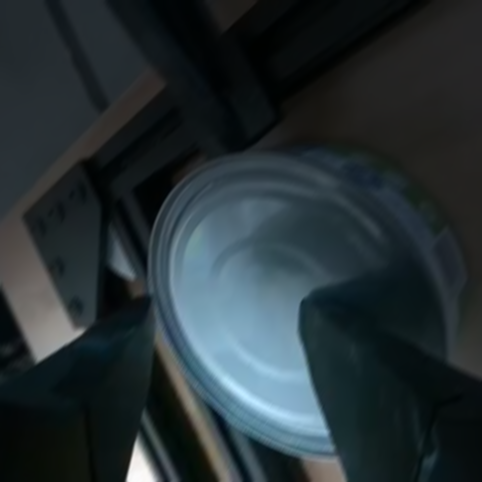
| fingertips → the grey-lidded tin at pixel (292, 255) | 0.023m |
